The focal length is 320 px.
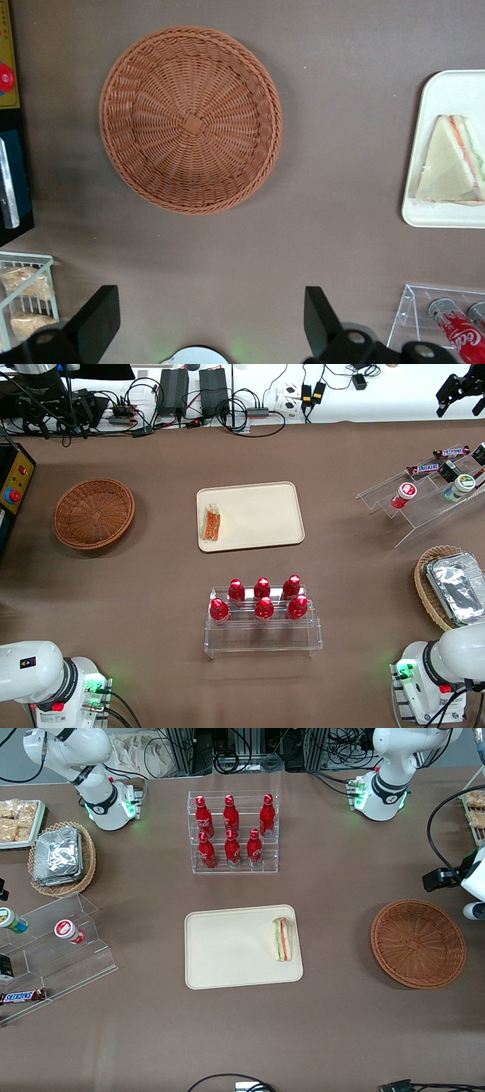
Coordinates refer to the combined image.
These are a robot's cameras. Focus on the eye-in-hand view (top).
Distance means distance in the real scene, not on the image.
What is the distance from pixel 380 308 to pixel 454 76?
44.9cm

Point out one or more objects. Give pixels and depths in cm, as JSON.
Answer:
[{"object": "reddish-brown wicker basket", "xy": [190, 121], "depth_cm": 53.5}, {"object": "sandwich", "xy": [456, 164], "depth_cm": 47.7}, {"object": "cream tray", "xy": [456, 91], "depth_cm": 50.2}]

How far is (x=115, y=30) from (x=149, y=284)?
48.8 centimetres

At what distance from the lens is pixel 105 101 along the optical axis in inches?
19.51

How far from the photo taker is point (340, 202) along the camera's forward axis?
1.890 feet

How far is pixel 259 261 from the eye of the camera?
24.68 inches

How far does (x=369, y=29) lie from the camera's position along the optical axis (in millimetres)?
484

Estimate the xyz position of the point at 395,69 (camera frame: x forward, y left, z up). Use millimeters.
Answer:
(500, -240, 175)

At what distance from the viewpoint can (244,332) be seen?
0.687m

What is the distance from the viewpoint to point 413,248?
59.4 centimetres

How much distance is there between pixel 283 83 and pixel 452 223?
1.284 ft

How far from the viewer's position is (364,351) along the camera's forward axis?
9.7cm

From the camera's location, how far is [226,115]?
0.527 meters

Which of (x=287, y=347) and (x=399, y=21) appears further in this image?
(x=287, y=347)

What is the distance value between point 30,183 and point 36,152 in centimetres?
6.7

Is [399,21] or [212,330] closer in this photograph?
[399,21]

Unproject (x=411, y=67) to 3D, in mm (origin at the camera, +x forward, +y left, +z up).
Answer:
(497, -262, 178)

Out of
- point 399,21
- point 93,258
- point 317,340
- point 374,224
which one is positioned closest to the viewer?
point 317,340
